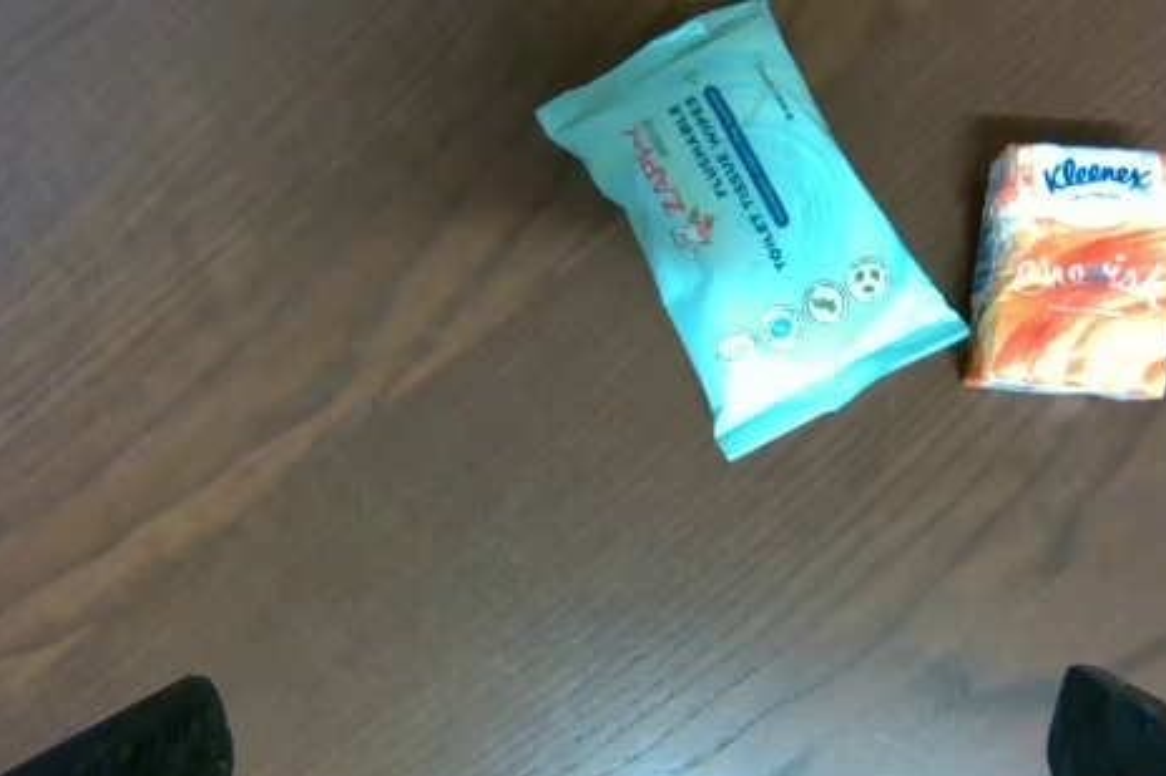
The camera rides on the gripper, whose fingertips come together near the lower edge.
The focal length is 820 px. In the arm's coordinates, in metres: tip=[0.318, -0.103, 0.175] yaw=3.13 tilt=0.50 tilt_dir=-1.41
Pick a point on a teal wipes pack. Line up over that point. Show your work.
Teal wipes pack: pixel (802, 302)
Spot straight below the gripper: (680, 586)
Offset right in the picture: about 0.039 m
Offset up in the picture: about 0.090 m
Picture right, in the arm's axes = (cos(yaw), sin(yaw)) = (cos(3.13), sin(3.13)) = (-1.000, 0.012)
Picture up, in the arm's axes = (-sin(yaw), cos(yaw)) = (-0.012, -1.000)
Move = offset right * picture right + offset up * picture up = 0.039 * (-1.000, 0.012) + 0.090 * (-0.012, -1.000) = (-0.040, -0.090) m
Target = tip + move = (0.318, -0.103) + (-0.040, -0.090) = (0.278, -0.193) m
Length of the move = sqrt((-0.040)^2 + (-0.090)^2) = 0.098 m
Lined up to begin with (within 0.02 m)? 0.098 >= 0.02, so no
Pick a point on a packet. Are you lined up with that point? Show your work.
Packet: pixel (1089, 204)
Spot straight below the gripper: (680, 586)
Offset right in the picture: about 0.122 m
Offset up in the picture: about 0.116 m
Picture right, in the arm's axes = (cos(yaw), sin(yaw)) = (cos(3.13), sin(3.13)) = (-1.000, 0.012)
Picture up, in the arm's axes = (-sin(yaw), cos(yaw)) = (-0.012, -1.000)
Move = offset right * picture right + offset up * picture up = 0.122 * (-1.000, 0.012) + 0.116 * (-0.012, -1.000) = (-0.123, -0.115) m
Target = tip + move = (0.318, -0.103) + (-0.123, -0.115) = (0.195, -0.218) m
Length of the move = sqrt((-0.123)^2 + (-0.115)^2) = 0.168 m
Lined up (within 0.02 m)? 0.168 >= 0.02, so no
